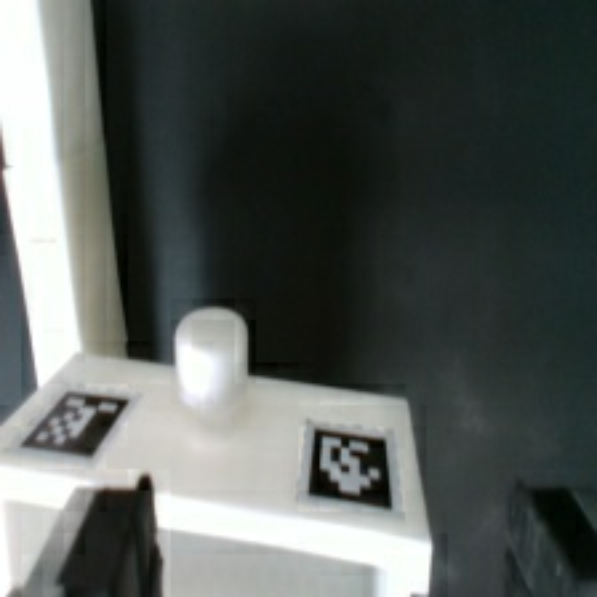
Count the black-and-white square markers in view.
There are two black-and-white square markers.
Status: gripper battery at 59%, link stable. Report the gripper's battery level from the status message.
The gripper battery is at 59%.
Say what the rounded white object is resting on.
A white surface with printed markers
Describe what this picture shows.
A smooth, rounded white object stands between two black-and-white patterned squares on a white surface, against a dark background, with dark gripper fingers at the lower edges.
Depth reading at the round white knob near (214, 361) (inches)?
It's roughly 4.1 inches from the lens.
